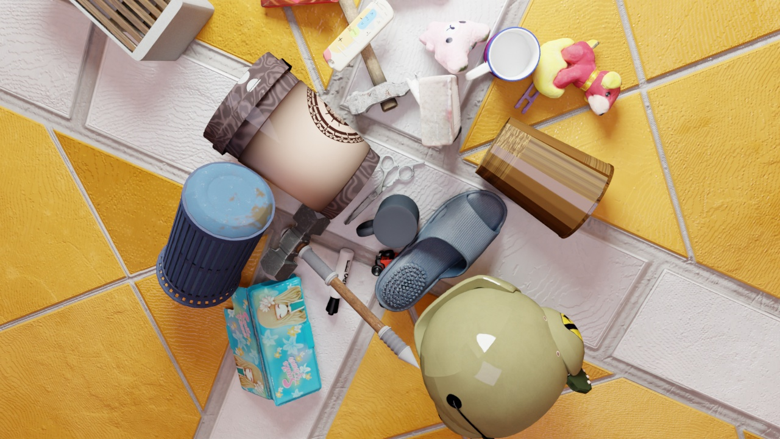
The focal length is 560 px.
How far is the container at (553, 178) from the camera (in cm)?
85.5
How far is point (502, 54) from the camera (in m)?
0.797
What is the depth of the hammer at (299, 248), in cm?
89.2
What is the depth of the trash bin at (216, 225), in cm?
86.0
